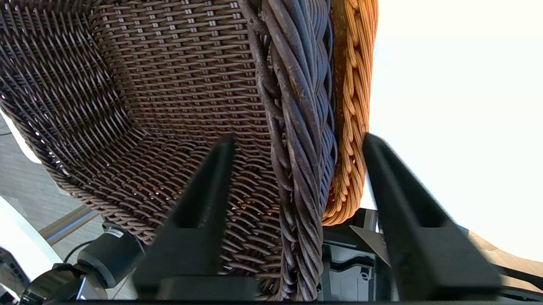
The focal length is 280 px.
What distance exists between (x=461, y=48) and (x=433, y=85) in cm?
3.7

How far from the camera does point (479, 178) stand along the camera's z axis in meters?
0.254

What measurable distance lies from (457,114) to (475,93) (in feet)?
0.073

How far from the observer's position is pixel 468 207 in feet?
0.882

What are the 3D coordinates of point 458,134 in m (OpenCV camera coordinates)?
(0.172, -0.017, 0.251)

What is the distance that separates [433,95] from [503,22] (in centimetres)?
7.1

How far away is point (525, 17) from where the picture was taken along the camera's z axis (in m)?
0.214

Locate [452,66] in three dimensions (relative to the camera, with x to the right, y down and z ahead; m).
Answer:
(0.161, -0.078, 0.243)

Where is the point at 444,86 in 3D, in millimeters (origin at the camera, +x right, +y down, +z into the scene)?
(157, -61, 248)

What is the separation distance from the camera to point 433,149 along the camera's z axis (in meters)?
0.266

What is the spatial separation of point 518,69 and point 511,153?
0.233ft

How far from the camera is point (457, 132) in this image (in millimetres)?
251

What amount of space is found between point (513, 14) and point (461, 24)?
0.033m

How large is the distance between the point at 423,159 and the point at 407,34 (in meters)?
0.121

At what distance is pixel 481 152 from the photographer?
0.808ft

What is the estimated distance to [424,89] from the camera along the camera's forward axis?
25.7 centimetres

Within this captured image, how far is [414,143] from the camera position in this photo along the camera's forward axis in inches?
10.77

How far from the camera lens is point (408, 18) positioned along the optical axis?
25.0 centimetres
